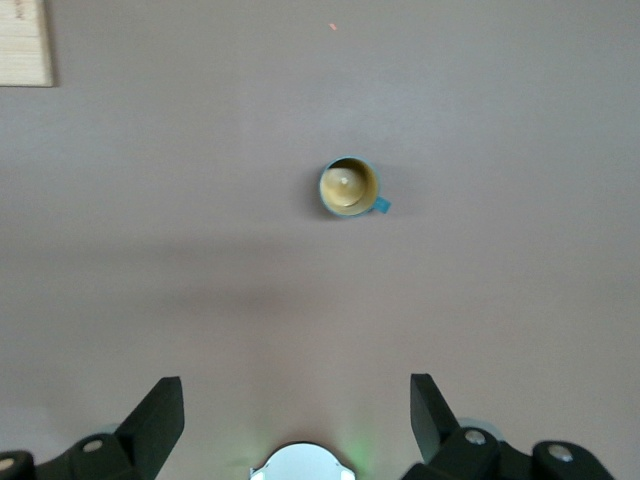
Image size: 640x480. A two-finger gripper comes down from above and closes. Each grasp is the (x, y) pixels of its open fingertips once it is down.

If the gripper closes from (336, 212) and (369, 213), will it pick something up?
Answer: No

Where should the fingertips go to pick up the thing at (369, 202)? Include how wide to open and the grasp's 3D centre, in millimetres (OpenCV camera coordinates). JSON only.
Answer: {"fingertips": [[353, 190], [403, 199]], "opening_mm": 80, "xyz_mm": [87, -72, 603]}

